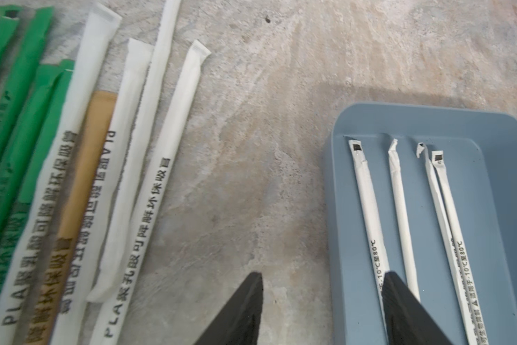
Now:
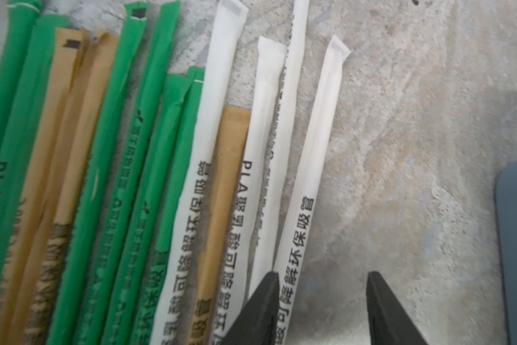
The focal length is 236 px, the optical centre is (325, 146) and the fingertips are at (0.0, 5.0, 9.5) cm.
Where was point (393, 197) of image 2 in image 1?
[243, 159]
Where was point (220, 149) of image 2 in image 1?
[87, 123]
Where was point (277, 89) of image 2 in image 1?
[143, 79]
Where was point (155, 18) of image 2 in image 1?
[29, 19]
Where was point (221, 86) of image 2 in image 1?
[91, 75]
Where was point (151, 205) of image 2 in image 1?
[15, 166]
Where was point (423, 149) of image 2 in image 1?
[269, 125]
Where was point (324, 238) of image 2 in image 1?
[182, 190]
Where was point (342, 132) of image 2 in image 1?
[202, 112]
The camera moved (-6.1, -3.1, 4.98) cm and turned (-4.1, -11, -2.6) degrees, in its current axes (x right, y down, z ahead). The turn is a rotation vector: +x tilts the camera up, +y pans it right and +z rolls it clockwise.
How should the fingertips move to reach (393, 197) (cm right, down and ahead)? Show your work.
Match in image 1: (243, 159)
Lens distortion: small
With the camera's turn undone = (243, 159) rotated by (4.1, 11, 2.6) degrees = (291, 139)
Parallax in x = 291 − 393 = -102 px
Pixels from centre = 291 − 325 = -34 px
Depth = (focal length × move right − pixels from centre × move ahead) / parallax = (236 × (-6.1) − (-34) × 4.98) / (-102) = (-1439.6 − (-169.32)) / (-102) = -1270.28 / (-102) = 12.5 cm
Right of the camera ≈ 3.6 cm
Down from the camera ≈ 2.5 cm
From the fingertips = (right, down, depth) − fingertips = (3.6, 2.5, 12.5) − (0.0, 5.0, 9.5) = (3.6, -2.5, 3.0) cm
Between the fingers? no
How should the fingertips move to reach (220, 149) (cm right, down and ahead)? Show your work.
Match in image 1: (87, 123)
Lens distortion: small
With the camera's turn undone = (87, 123) rotated by (4.1, 11, 2.6) degrees = (164, 102)
Parallax in x = 164 − 220 = -56 px
Pixels from centre = 164 − 325 = -161 px
Depth = (focal length × move right − pixels from centre × move ahead) / parallax = (236 × (-6.1) − (-161) × 4.98) / (-56) = (-1439.6 − (-801.78)) / (-56) = -637.82 / (-56) = 11.4 cm
Right of the camera = (x − centre x) × depth / focal length = (220 − 325) × 11.4 / 236 = -5.1 cm
Down from the camera = (y − centre y) × depth / focal length = (149 − 146) × 11.4 / 236 = 0.1 cm
From the fingertips = (right, down, depth) − fingertips = (-5.1, 0.1, 11.4) − (0.0, 5.0, 9.5) = (-5.1, -4.9, 1.9) cm
Between the fingers? no
